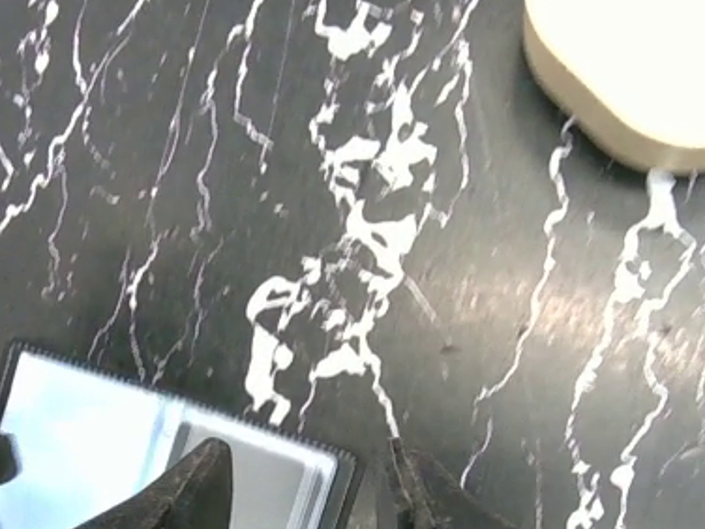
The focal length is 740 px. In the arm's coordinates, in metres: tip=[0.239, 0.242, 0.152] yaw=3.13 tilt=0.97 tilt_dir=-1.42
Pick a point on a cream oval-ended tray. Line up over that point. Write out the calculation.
Cream oval-ended tray: pixel (660, 44)
Spot straight below the gripper: (393, 436)
Gap right in the picture ≈ 0.100 m
Gap up in the picture ≈ 0.143 m
Picture right, in the arm's axes = (cos(yaw), sin(yaw)) = (cos(3.13), sin(3.13)) = (-1.000, 0.012)
Picture up, in the arm's axes = (-sin(yaw), cos(yaw)) = (-0.012, -1.000)
Move = gap right * picture right + gap up * picture up = 0.100 * (-1.000, 0.012) + 0.143 * (-0.012, -1.000) = (-0.102, -0.142) m
New position = tip + move = (0.239, 0.242) + (-0.102, -0.142) = (0.137, 0.100) m
Length of the move = sqrt((-0.102)^2 + (-0.142)^2) = 0.175 m
Lined up before moving (within 0.02 m)? 0.175 >= 0.02, so no
